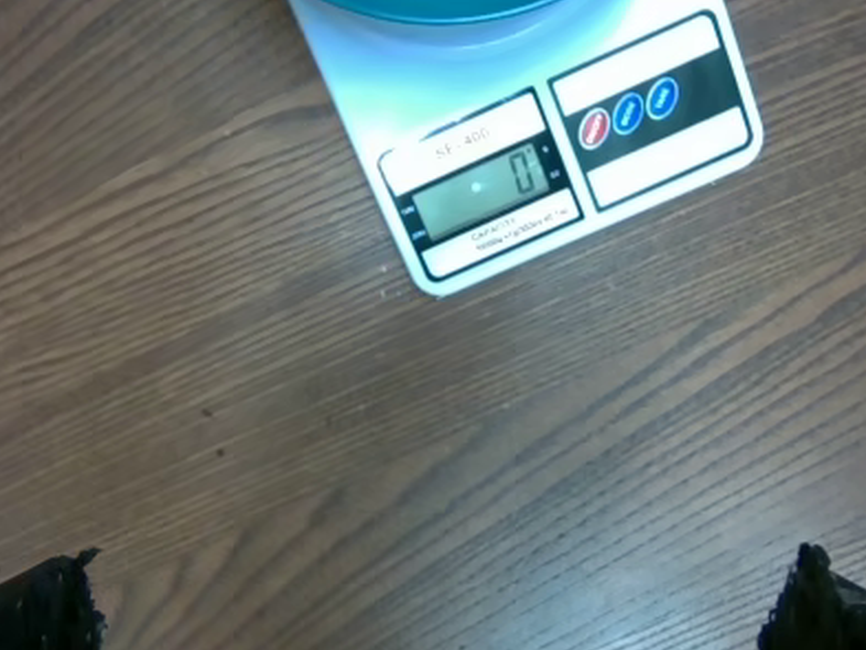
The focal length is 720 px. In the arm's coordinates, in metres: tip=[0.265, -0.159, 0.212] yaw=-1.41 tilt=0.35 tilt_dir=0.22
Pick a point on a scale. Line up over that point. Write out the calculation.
Scale: at (540, 122)
Going straight down, the gripper lands at: (456, 372)
Offset right in the image ≈ 0.033 m
Offset up in the image ≈ 0.102 m
Image right, in the arm's axes = (cos(yaw), sin(yaw)) = (cos(-1.41), sin(-1.41)) = (0.160, -0.987)
Image up, in the arm's axes = (-sin(yaw), cos(yaw)) = (0.987, 0.160)
Move = offset right · image right + offset up · image up = 0.033 · (0.160, -0.987) + 0.102 · (0.987, 0.160) = (0.106, -0.016) m
Target = tip + move = (0.265, -0.159) + (0.106, -0.016) = (0.371, -0.175) m
Distance to move = √(0.106² + (-0.016)²) = 0.107 m
Lined up already (within 0.02 m)? 0.107 ≥ 0.02, so no
